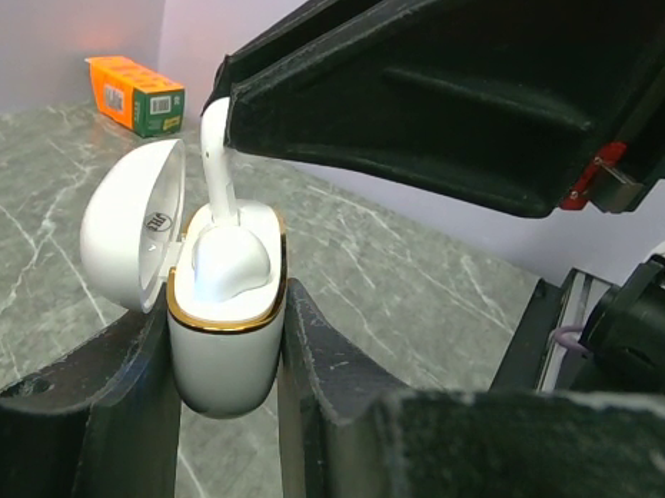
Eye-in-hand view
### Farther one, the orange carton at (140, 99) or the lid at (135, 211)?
orange carton

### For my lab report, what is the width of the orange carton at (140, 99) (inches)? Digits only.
3.6

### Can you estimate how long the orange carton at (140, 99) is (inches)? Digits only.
6.1

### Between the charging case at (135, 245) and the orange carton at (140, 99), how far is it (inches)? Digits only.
27.8

